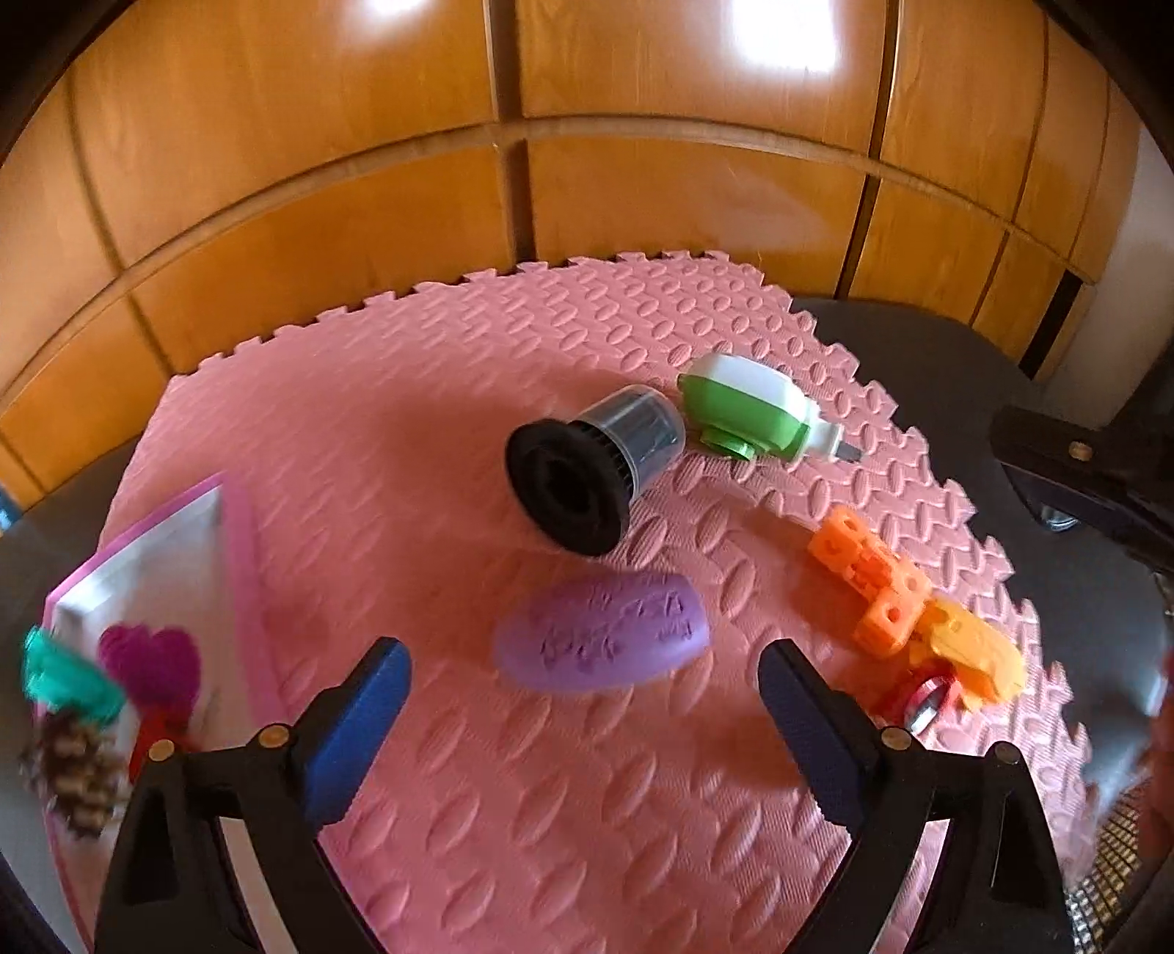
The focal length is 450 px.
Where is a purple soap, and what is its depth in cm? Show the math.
Position in the image: (602, 630)
Edge pixels: (497, 664), (702, 601)
Apparent span = sqrt((702 - 497)^2 + (664 - 601)^2) = 214 px
Actual span ≈ 7.2 cm
Distance = focal length * actual span / apparent span = 450 * 7.2 / 214 = 15.1 cm
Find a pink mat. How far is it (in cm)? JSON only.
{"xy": [456, 396], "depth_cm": 24.7}
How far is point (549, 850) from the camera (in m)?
0.119
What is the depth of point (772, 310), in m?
0.314
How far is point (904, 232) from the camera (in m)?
0.372
